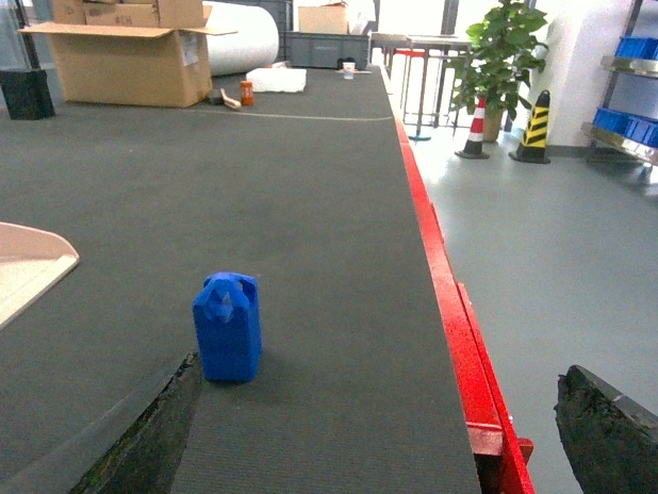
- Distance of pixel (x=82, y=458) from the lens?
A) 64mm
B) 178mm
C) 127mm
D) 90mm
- A)
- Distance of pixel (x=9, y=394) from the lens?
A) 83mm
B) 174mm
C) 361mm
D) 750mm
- C)
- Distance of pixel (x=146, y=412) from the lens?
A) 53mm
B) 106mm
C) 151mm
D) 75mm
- D)
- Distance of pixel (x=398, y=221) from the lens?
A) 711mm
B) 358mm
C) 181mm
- A)
